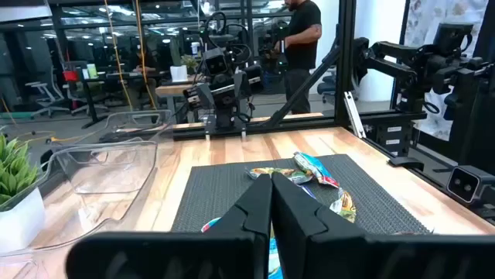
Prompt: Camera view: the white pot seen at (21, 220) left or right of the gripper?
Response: Left.

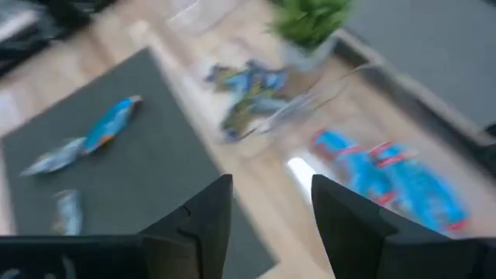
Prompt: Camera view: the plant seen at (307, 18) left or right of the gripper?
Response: Right.

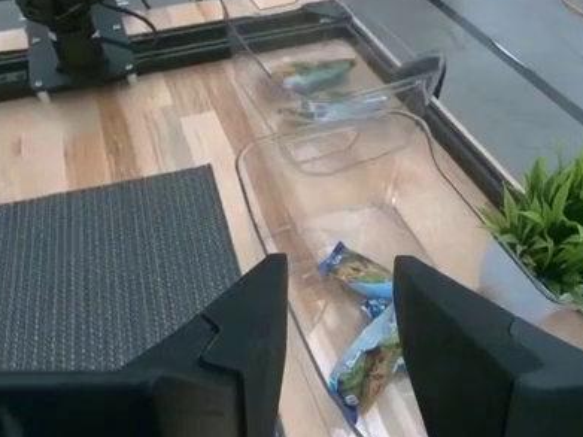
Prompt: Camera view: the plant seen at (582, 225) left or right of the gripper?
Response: Right.

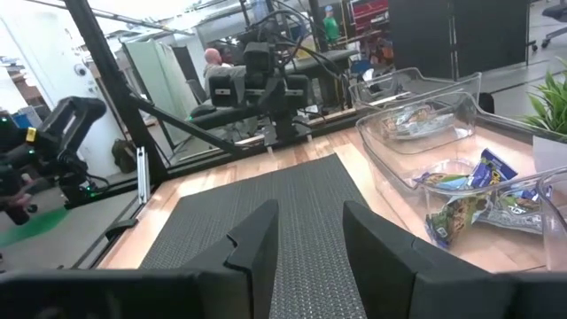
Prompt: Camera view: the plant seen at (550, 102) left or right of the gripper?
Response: Right.

